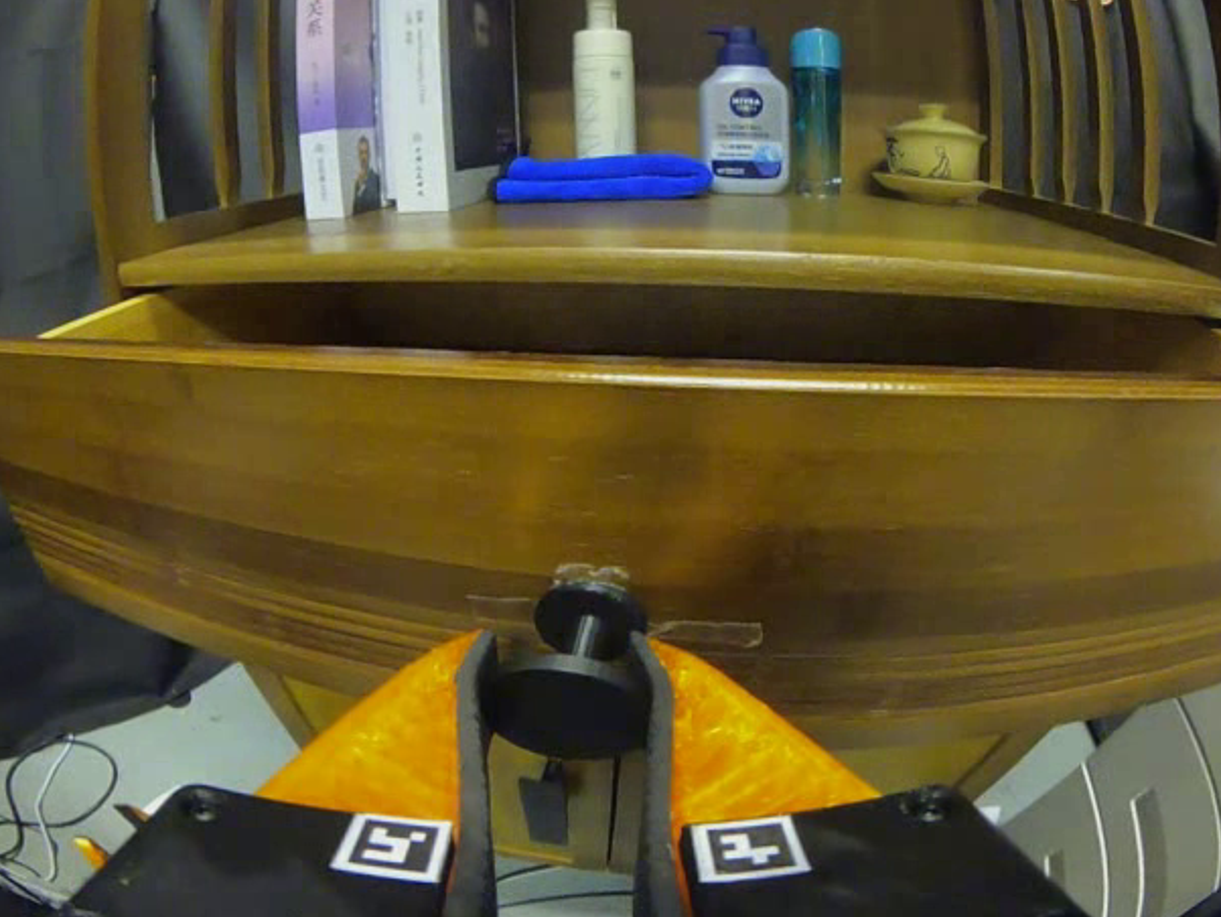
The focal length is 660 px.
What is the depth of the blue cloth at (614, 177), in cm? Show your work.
True size ~ 13.4 cm
Edge pixels: (495, 181), (712, 175)
Size in the image = sqrt((712 - 495)**2 + (181 - 175)**2) = 217 px
Depth = focal length * true size / size in the image = 660 * 13.4 / 217 = 40.8 cm
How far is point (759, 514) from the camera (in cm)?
13.1
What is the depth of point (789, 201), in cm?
38.9
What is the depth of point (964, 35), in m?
0.422
